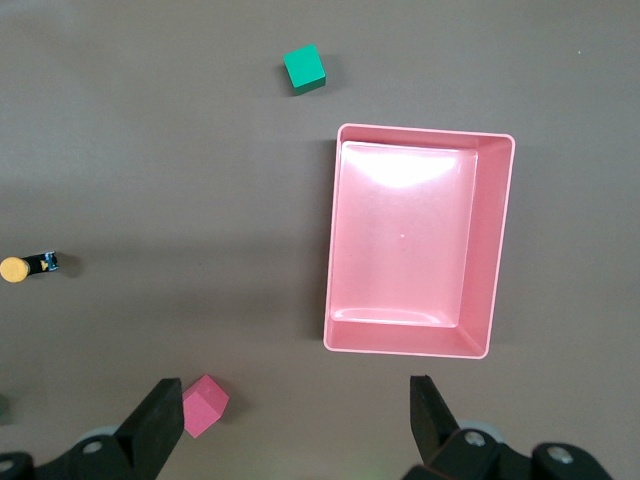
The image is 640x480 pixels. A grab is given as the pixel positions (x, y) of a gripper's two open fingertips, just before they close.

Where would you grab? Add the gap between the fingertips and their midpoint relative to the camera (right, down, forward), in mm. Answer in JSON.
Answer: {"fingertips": [[284, 80], [327, 63]], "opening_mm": 70, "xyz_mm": [-26, -258, 588]}

